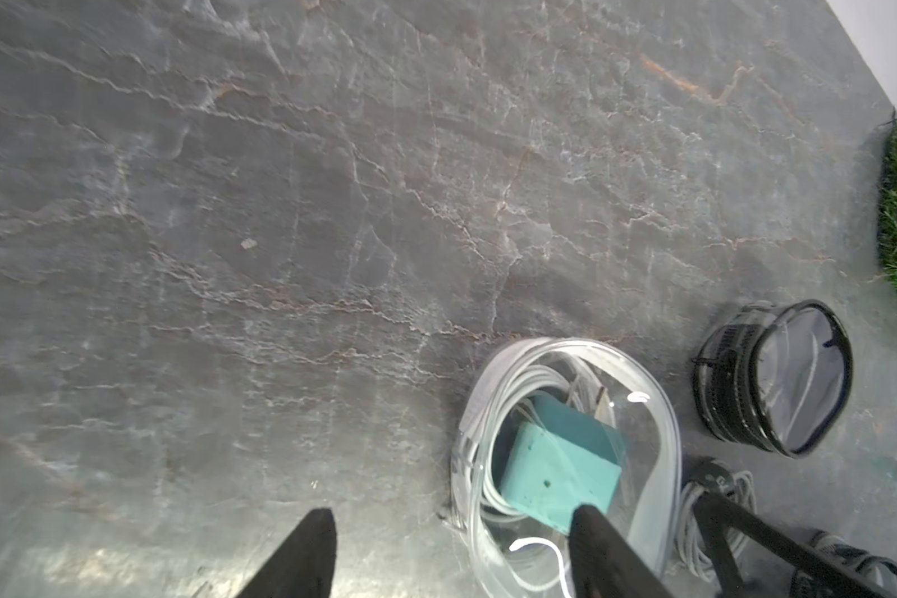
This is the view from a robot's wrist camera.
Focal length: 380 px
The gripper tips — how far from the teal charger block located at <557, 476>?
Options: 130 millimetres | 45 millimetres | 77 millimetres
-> 77 millimetres
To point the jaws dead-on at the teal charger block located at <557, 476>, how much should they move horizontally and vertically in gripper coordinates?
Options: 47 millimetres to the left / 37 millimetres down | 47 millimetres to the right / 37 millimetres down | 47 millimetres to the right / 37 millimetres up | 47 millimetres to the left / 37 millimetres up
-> 47 millimetres to the right / 37 millimetres down
